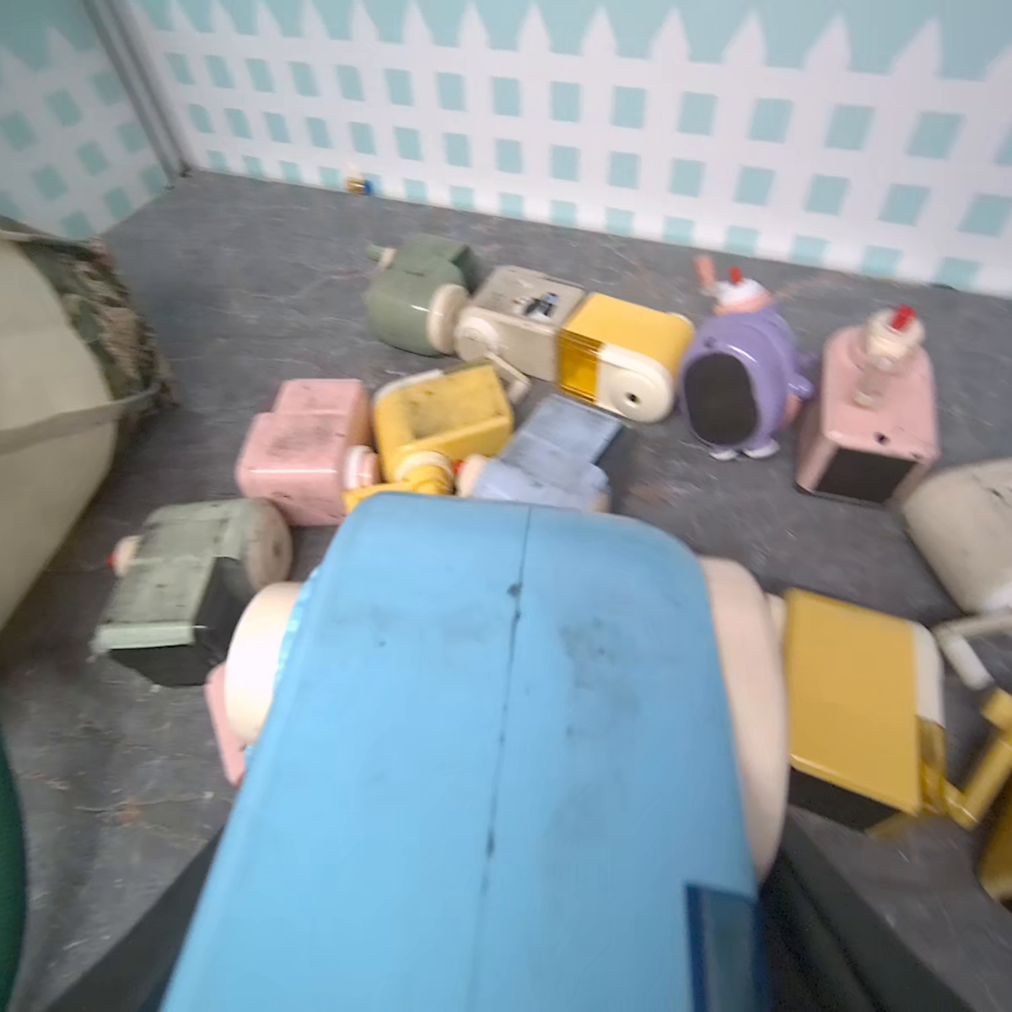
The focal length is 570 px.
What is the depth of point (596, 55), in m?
0.505
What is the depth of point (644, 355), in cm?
38.0
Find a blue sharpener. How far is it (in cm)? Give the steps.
Position in the image: (487, 744)
Opposite edges: (248, 753), (735, 753)
Span in the image = 735 − 248 = 487 px
Real span ≈ 5.7 cm
Distance from the camera = focal length × real span ÷ span in the image = 570 × 5.7 ÷ 487 = 6.7 cm
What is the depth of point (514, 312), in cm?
42.1
